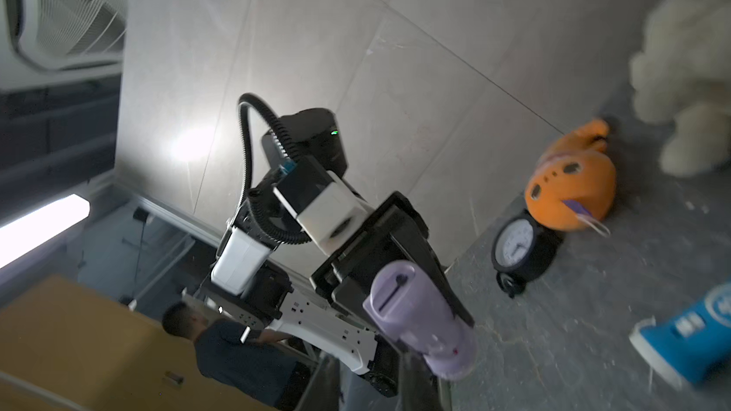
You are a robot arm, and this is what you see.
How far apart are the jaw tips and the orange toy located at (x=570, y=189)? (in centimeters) 39.4
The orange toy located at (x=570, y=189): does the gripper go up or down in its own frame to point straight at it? down
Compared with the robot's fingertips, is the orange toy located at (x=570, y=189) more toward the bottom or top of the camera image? top
